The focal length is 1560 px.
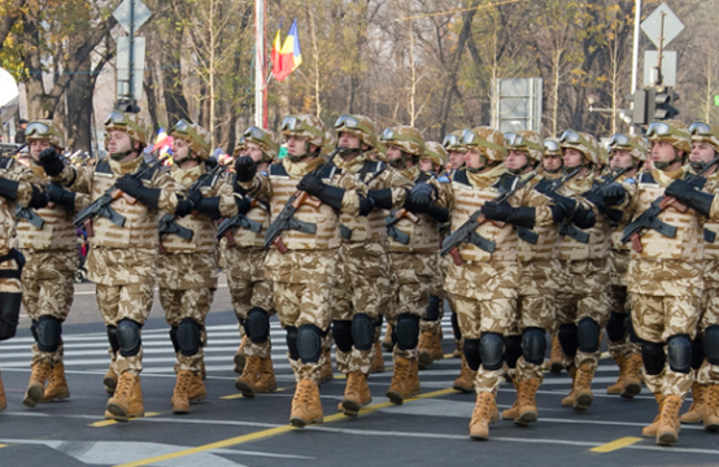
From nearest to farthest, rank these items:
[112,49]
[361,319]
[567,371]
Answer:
[361,319], [567,371], [112,49]

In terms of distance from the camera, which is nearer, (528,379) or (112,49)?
(528,379)

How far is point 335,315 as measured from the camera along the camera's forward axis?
12.2 metres

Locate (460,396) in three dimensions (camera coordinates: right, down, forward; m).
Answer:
(0.81, 1.32, 12.62)

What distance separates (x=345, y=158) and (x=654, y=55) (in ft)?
34.9

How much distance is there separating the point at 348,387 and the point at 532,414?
1.47 metres

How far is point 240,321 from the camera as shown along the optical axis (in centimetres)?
1304

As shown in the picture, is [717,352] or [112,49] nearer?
[717,352]

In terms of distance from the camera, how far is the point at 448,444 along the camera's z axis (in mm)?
10309

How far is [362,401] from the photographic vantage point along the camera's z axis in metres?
11.8

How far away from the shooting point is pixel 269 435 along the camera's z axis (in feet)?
34.7

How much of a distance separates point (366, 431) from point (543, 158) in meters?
2.92

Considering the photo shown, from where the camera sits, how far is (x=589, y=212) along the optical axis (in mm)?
11014

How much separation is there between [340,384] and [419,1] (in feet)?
135

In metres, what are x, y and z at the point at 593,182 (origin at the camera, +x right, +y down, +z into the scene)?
(1.92, -0.42, 12.81)

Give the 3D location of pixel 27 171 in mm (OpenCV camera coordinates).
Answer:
(-2442, -453, 11545)

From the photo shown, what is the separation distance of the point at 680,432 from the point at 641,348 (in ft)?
2.46

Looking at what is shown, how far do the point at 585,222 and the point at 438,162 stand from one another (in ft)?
10.8

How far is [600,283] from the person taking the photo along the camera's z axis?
41.0 ft

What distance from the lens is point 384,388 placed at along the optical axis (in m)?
13.1

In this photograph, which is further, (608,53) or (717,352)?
(608,53)

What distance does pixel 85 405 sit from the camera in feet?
39.1

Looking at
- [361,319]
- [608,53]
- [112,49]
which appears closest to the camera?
[361,319]
